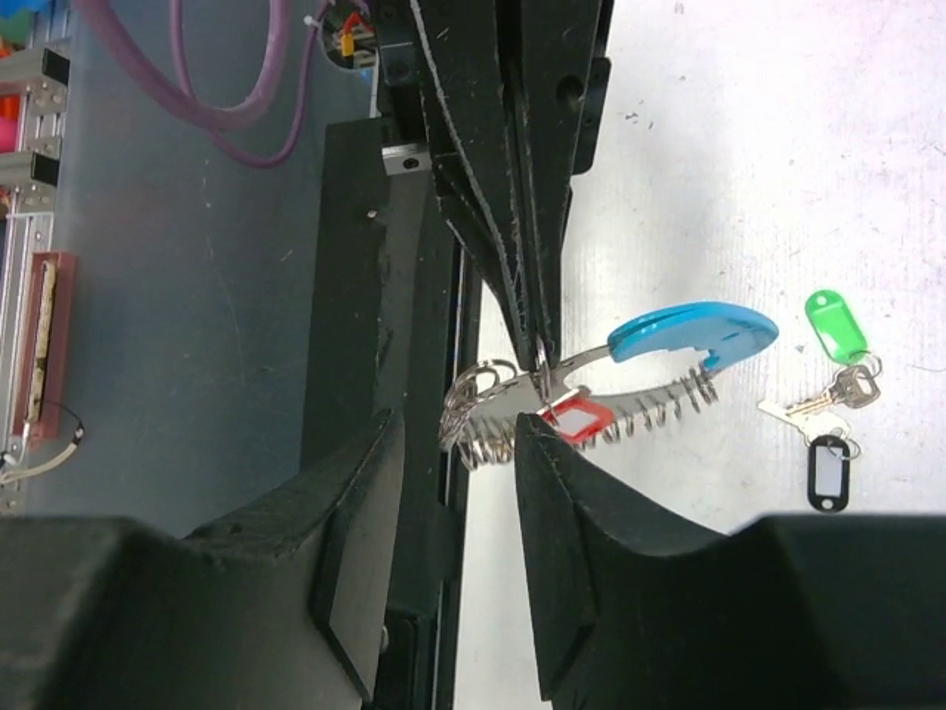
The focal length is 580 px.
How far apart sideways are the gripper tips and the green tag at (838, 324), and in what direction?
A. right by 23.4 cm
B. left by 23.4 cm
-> A
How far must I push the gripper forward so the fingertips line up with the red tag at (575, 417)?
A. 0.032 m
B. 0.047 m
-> A
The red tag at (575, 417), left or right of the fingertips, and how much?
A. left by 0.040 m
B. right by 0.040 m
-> B
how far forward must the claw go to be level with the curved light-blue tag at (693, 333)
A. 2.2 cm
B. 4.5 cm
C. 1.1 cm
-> B
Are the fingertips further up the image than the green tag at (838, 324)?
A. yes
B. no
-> B
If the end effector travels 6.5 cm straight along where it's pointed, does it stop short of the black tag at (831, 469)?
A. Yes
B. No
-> A
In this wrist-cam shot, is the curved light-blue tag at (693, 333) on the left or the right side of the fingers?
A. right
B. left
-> A
